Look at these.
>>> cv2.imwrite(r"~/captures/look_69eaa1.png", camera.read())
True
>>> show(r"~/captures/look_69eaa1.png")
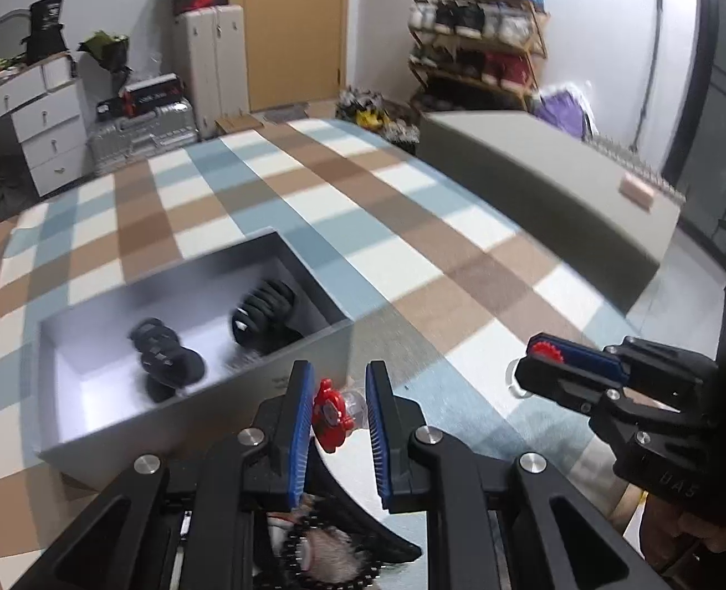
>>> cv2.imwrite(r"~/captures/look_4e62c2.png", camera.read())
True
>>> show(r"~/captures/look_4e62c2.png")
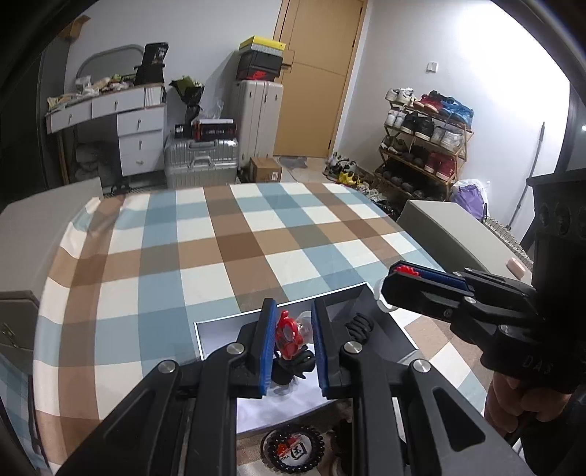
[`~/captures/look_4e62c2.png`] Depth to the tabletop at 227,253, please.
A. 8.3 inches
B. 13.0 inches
B
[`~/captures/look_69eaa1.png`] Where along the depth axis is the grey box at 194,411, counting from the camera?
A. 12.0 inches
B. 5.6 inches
B
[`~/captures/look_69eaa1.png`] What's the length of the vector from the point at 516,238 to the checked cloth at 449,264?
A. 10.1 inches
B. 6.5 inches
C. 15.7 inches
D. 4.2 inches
D
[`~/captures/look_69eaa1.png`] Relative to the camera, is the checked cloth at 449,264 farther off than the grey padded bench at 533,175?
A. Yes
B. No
B
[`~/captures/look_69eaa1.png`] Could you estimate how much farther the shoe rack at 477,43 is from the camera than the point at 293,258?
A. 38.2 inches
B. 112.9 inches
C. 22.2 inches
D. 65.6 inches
A
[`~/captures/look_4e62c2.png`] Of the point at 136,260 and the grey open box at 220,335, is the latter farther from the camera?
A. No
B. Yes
A
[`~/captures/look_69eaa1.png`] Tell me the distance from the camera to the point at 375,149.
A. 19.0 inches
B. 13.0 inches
A
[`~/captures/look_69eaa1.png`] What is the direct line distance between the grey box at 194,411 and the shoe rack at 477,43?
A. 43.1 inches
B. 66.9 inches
B
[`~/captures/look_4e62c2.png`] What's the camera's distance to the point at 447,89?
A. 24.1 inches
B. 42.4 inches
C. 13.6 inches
B
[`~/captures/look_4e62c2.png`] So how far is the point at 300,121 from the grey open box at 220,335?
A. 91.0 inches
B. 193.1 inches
A
